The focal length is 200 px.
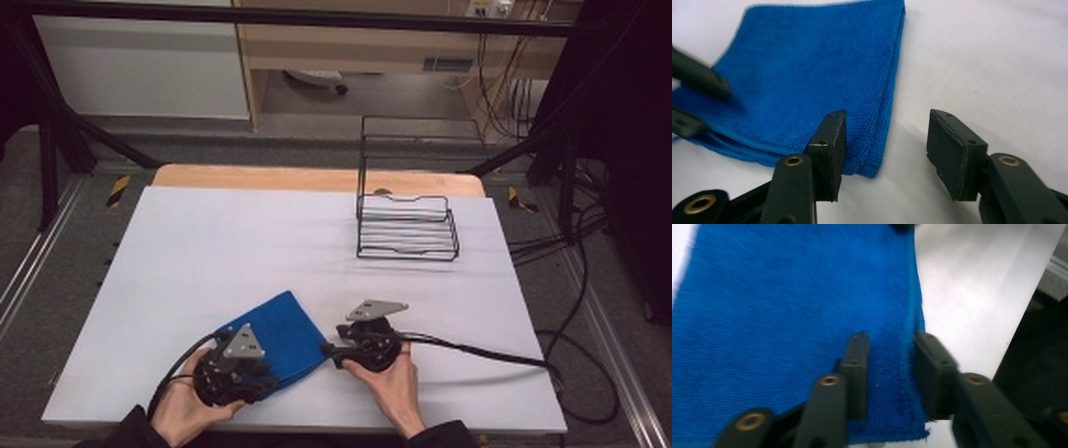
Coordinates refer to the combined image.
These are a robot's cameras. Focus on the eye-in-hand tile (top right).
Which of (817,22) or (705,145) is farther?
(817,22)

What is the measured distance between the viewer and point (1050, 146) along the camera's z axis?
0.357ft

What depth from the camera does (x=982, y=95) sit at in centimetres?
13.4

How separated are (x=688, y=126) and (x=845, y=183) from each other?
0.340 feet

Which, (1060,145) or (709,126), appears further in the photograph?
(709,126)

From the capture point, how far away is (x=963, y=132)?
75 millimetres

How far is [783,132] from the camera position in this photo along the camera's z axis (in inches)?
5.37

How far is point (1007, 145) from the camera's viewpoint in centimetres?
11.4

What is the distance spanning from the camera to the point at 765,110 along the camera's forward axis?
15.9cm

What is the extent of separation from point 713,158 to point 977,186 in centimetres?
17.9

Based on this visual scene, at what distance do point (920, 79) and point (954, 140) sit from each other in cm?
8.6

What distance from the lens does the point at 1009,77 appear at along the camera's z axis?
136 mm

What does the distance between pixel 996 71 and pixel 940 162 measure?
9.6 centimetres

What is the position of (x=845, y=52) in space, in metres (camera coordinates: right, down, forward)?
(-0.021, -0.051, 0.176)

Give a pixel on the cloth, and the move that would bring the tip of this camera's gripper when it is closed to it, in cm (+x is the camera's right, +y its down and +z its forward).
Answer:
[812, 79], offset (-5.7, -3.3, 5.8)

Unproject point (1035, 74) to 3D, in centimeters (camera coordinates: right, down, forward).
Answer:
(11.0, -2.5, 13.3)

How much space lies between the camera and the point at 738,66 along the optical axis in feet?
0.62

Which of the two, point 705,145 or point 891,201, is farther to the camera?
point 705,145
